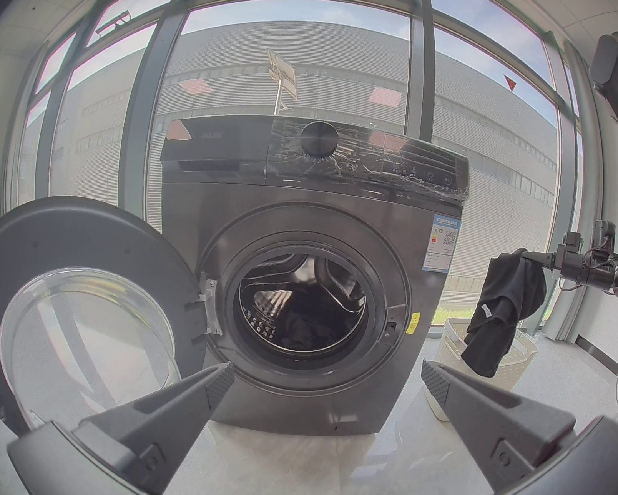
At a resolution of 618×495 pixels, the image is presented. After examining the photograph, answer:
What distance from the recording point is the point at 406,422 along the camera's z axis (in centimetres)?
51.9

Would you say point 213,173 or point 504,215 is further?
point 504,215

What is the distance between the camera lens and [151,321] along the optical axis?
246 mm

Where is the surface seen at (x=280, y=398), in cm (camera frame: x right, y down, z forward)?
(-8.0, 38.7, 43.2)

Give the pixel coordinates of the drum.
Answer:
(300,307)

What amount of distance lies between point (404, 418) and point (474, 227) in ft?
3.525

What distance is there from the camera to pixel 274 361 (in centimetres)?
43.0

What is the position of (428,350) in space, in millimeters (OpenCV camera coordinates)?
(694, 592, 954)

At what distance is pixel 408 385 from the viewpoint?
706 mm

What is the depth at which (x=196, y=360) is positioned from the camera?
1.108ft

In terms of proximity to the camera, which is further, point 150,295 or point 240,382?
point 240,382

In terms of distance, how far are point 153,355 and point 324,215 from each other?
34.4cm

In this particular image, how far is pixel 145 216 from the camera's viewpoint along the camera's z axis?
1019mm

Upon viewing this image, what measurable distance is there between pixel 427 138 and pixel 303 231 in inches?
32.59

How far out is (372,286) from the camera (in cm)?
36.9

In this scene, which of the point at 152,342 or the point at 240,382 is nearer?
the point at 152,342

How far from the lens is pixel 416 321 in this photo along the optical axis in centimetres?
37.8

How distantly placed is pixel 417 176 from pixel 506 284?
317 mm
